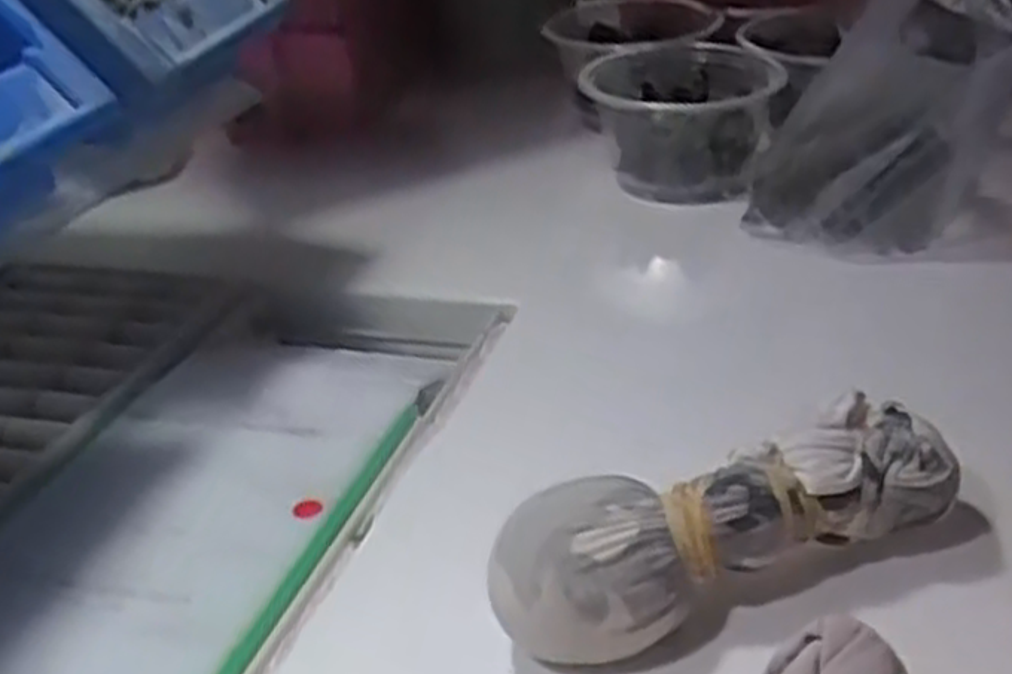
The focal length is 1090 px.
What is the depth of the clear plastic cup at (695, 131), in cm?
63.3
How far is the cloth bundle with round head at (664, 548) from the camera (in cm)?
35.2
